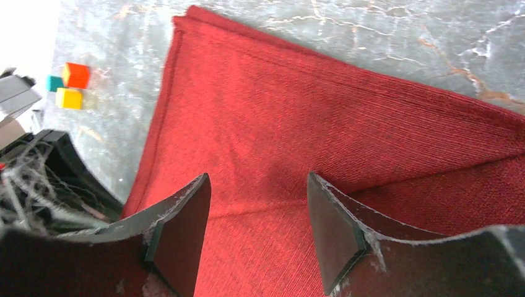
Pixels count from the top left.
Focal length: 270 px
Query: How far is the red napkin at (272,112) beyond where the jaws currently end, along the gripper axis in inches? Just the number.
Result: 1.8
Query: sideways offset the red napkin at (272,112) vs gripper
I need it in inches.
Result: right by 0.4
